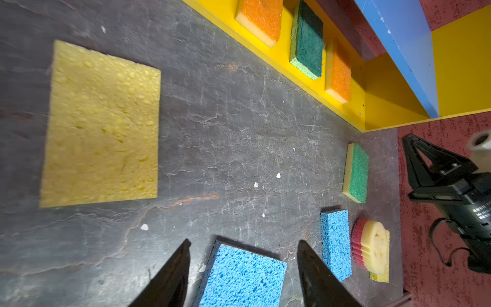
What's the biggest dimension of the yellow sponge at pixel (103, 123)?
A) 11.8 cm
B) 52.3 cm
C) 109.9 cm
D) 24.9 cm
A

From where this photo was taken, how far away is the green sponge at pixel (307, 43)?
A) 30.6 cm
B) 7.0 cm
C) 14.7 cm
A

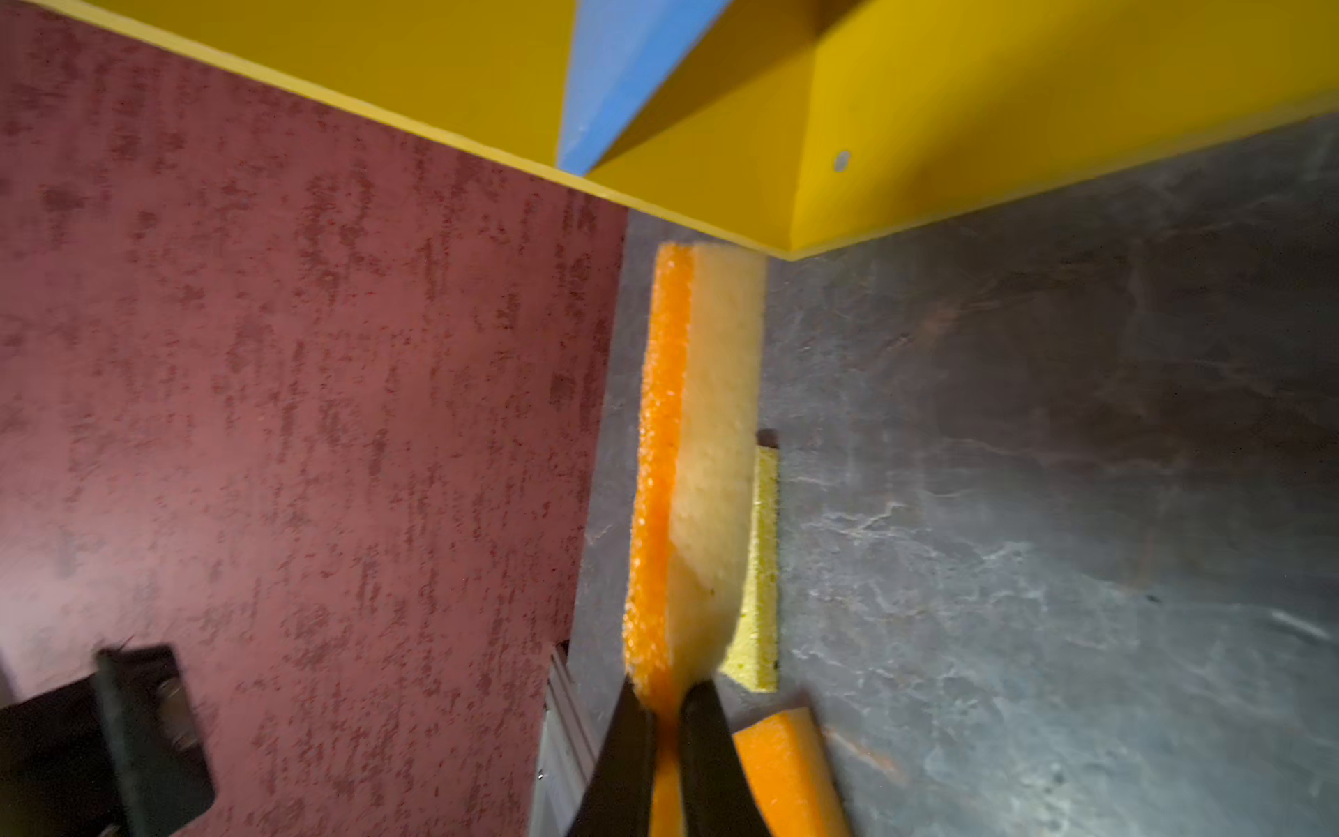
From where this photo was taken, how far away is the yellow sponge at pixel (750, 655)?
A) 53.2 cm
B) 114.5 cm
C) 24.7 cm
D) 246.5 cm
C

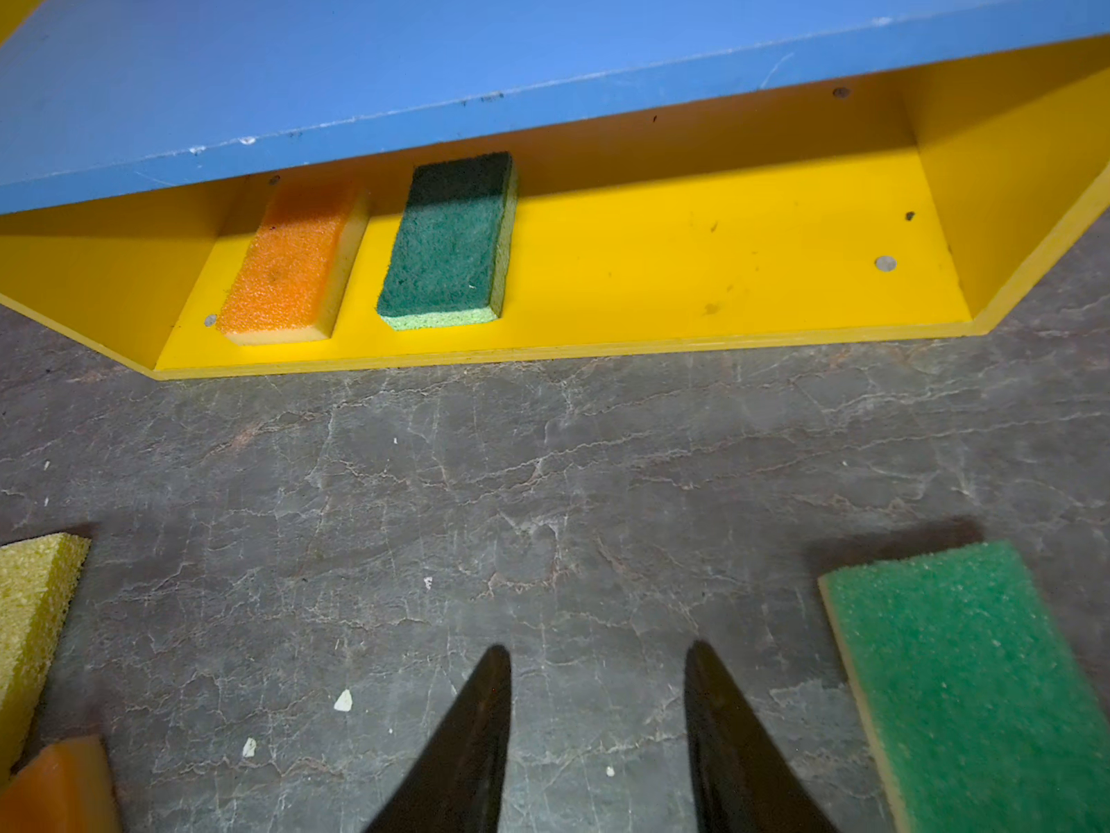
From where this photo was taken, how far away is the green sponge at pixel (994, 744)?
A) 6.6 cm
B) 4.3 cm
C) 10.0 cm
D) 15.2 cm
D

